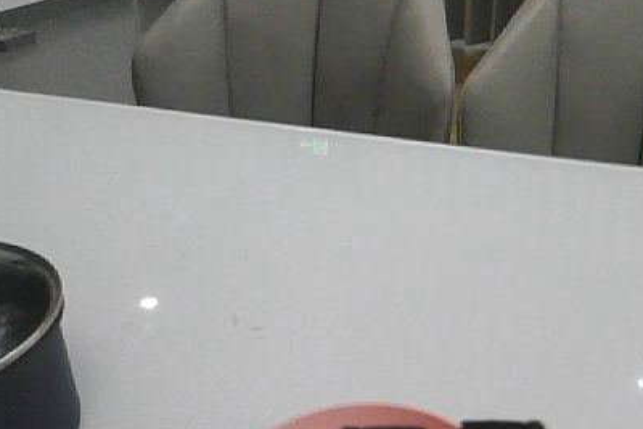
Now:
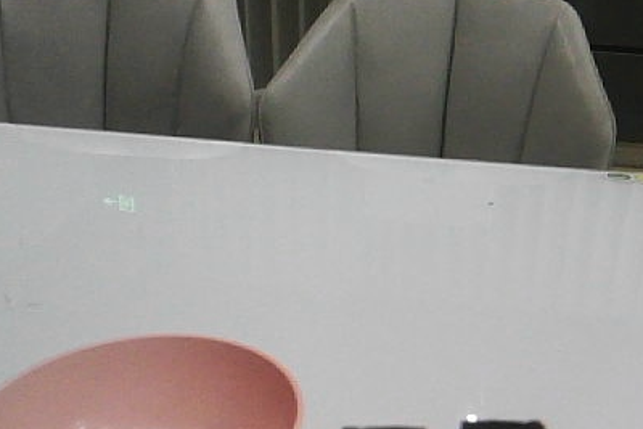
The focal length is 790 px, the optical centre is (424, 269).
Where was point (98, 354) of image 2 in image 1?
[319, 417]
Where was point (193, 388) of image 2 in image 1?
out of view
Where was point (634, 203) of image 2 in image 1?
out of view
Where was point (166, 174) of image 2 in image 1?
[371, 180]
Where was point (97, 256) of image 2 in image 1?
[309, 274]
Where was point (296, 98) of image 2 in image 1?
[496, 89]
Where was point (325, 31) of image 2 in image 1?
[529, 18]
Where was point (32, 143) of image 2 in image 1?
[252, 142]
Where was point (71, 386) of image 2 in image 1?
out of view
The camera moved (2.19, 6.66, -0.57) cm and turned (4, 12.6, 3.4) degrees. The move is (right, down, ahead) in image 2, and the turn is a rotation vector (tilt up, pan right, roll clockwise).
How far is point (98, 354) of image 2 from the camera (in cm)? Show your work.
Same point in image 1: (319, 417)
Lens distortion: small
Without the rotation = (319, 417) rotated by (-4, -12.6, -3.4) degrees = (142, 497)
Disparity in y = 497 - 354 = 143 px
Pixels from centre = 497 - 269 = 228 px
Depth = (focal length · move down - pixels from centre · move ahead) / disparity = (790 · 6.66 - 228 · (-0.57)) / 143 = (5261.4 - (-129.96)) / 143 = 5391.36 / 143 = 37.7 cm
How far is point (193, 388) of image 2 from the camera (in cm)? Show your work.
Same point in image 1: out of view, so can't triangulate
Estimated depth ≈ 39.3 cm
